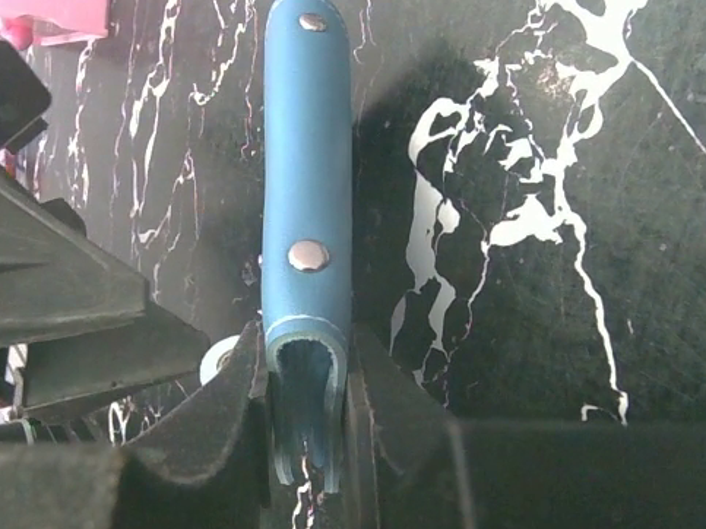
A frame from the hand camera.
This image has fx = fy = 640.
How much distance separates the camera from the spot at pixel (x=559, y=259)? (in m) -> Estimated at 0.142 m.
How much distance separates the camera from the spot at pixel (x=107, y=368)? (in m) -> Estimated at 0.230 m.
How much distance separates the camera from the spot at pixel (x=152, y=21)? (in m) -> Estimated at 0.314 m.
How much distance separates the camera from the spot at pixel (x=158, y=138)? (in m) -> Estimated at 0.307 m.
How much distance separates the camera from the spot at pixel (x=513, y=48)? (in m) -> Estimated at 0.150 m.
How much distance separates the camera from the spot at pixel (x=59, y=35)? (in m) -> Estimated at 0.404 m.
